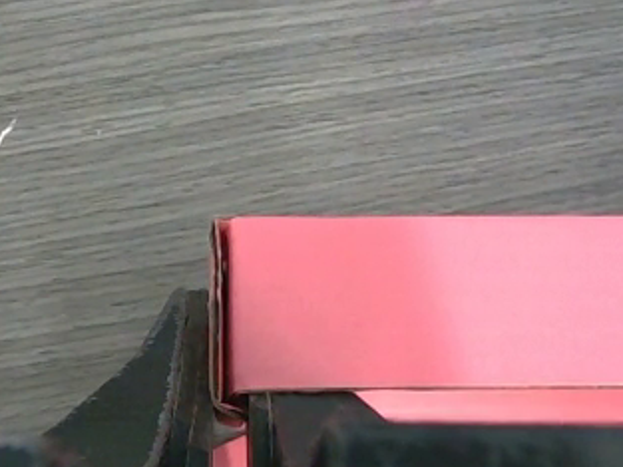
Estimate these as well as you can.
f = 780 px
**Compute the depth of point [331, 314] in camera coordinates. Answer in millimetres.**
It's about 98mm away.

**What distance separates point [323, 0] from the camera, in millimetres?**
200mm, roughly.

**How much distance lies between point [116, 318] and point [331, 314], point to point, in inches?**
Roughly 3.5in in a straight line.

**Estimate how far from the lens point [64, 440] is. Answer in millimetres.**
78mm from the camera.

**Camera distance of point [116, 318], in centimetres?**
17.4cm.

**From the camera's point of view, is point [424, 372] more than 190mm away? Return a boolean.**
false

